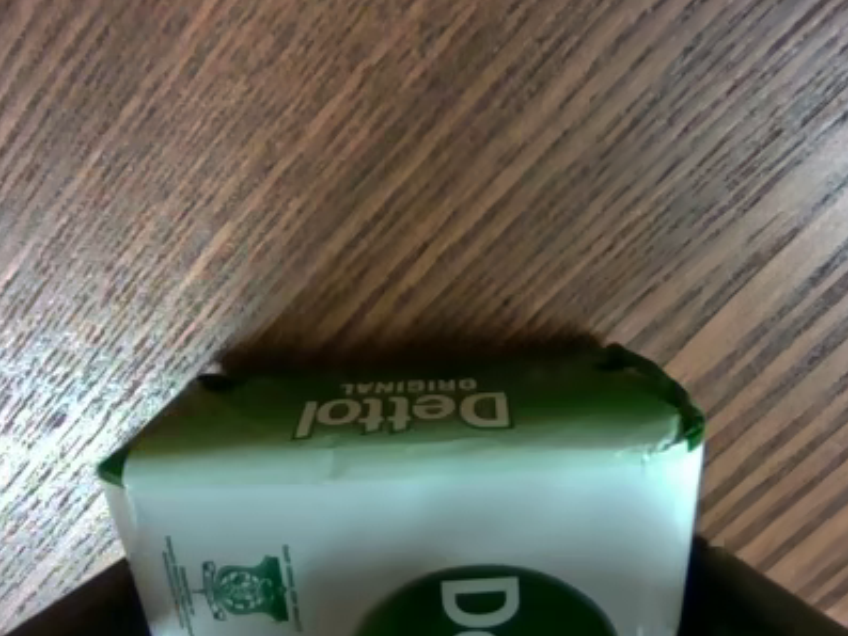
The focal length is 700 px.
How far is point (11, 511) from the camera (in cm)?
9.5
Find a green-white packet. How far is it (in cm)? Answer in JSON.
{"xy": [406, 532], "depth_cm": 6.3}
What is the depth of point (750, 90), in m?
0.074
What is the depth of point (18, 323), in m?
0.085
